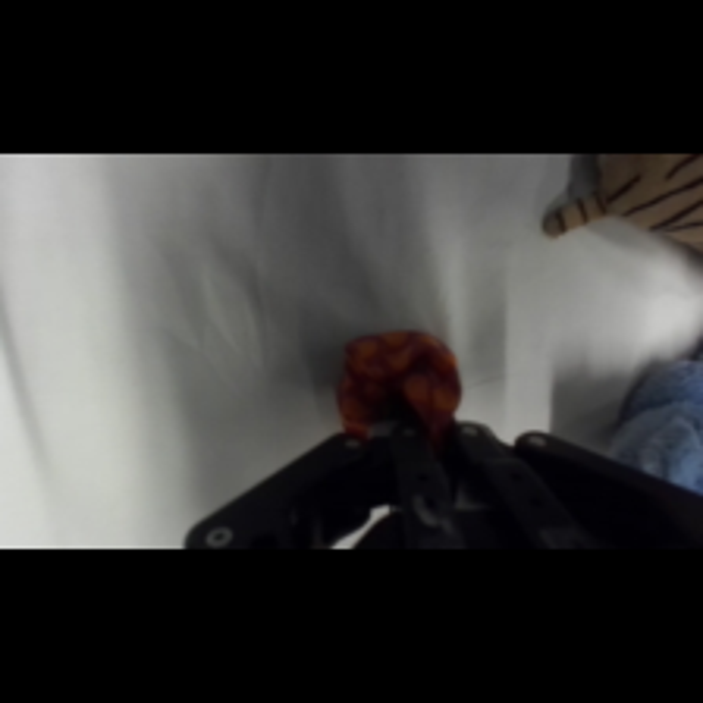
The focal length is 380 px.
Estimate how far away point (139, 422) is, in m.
0.158
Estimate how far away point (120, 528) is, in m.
0.165
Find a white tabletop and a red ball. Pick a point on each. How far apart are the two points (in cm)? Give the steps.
White tabletop: at (174, 315), depth ~ 15.2 cm
Red ball: at (400, 381), depth ~ 14.0 cm
Difference in the image plane ~ 9.2 cm
Depth difference = 15.2 - 14.0 = 1.2 cm
Total distance = sqrt(difference in the image plane**2 + depth difference**2) = sqrt(9.2**2 + 1.2**2) = 9.3 cm
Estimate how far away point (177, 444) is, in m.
0.162
